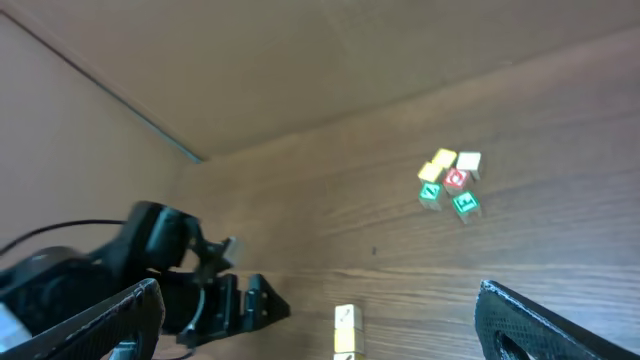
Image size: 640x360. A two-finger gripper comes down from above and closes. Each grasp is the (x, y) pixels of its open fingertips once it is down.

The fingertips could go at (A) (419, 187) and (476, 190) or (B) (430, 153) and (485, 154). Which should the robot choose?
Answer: A

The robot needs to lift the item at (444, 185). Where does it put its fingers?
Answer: [[420, 184], [476, 188]]

